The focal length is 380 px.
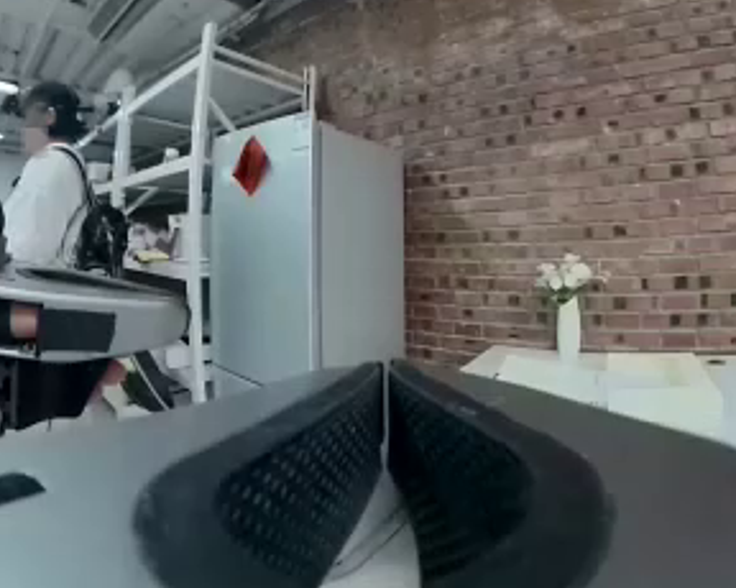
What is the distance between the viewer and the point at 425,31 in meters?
1.367

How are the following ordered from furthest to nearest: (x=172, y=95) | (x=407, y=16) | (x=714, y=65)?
(x=172, y=95)
(x=407, y=16)
(x=714, y=65)

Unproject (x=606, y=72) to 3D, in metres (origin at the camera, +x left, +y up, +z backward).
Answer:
(-0.812, 0.693, -1.003)

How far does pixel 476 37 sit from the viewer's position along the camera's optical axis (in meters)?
1.243

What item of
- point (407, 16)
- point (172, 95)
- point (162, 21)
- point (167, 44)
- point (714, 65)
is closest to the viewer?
point (714, 65)

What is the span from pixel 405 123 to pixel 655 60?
996mm

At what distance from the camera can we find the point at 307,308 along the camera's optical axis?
111.3cm

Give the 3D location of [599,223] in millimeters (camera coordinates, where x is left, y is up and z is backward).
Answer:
(-756, 194, -1133)

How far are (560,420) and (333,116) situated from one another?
1.877m

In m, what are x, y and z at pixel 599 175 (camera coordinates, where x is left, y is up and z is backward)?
(-0.764, 0.352, -1.102)

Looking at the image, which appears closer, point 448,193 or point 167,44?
point 448,193

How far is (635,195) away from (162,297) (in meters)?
1.313

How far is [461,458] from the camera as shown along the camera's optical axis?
87 millimetres

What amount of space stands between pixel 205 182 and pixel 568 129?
1.384 metres

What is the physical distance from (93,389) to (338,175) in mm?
1040

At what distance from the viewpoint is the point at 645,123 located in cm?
97.7

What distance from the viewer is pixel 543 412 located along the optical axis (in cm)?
8.5

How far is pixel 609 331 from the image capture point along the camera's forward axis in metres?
1.172

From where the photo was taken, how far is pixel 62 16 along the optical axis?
2027mm

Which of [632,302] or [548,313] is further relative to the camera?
[548,313]

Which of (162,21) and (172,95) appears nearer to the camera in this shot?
(172,95)

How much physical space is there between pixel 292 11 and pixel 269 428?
7.998 ft

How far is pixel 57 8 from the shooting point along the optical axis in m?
1.954
